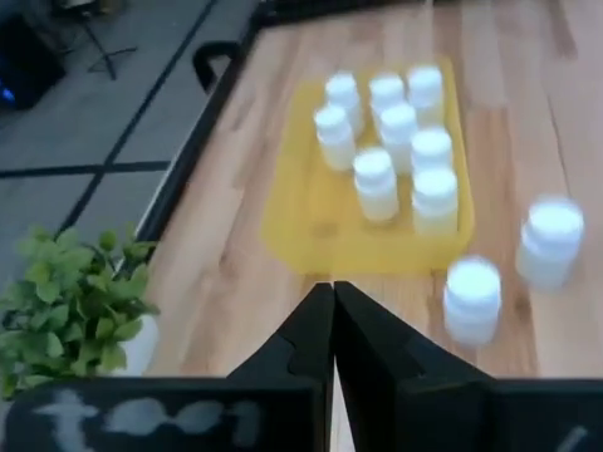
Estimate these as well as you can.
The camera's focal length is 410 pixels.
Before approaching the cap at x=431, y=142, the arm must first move 110 millimeters right and 4 millimeters up.
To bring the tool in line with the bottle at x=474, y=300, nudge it right.
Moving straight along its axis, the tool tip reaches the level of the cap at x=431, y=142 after 283 millimeters.
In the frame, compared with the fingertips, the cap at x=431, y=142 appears higher.
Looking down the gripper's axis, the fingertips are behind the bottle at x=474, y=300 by 148 millimeters.
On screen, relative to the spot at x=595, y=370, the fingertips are higher.
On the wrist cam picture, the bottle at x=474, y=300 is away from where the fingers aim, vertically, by 85 millimeters down.
